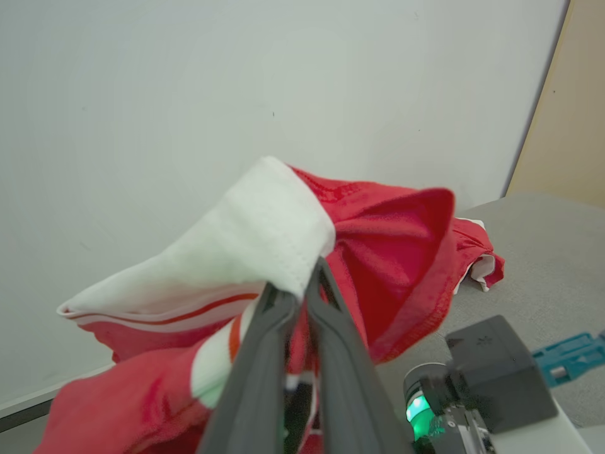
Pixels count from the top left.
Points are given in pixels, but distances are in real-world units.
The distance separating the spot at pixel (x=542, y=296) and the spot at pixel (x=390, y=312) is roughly fifty-four centimetres.
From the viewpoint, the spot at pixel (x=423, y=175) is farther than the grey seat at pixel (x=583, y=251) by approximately forty-eight centimetres.
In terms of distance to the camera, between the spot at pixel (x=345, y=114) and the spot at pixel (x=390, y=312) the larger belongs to the spot at pixel (x=345, y=114).
